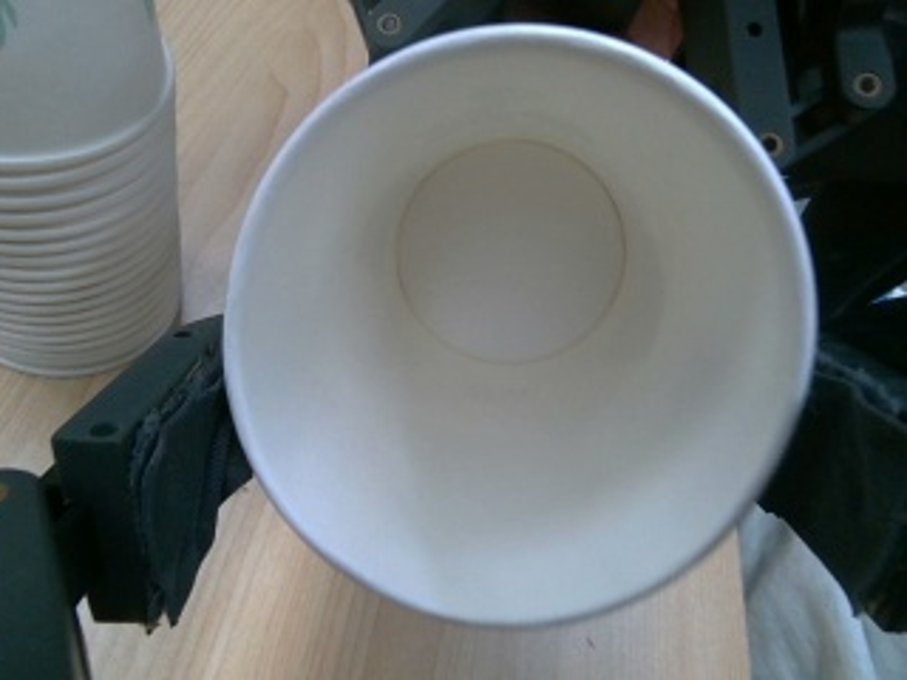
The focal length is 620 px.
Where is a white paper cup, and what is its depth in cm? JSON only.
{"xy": [520, 349], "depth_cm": 12.7}
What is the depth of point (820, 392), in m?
0.079
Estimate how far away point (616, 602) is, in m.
0.078
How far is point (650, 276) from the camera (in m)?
0.100
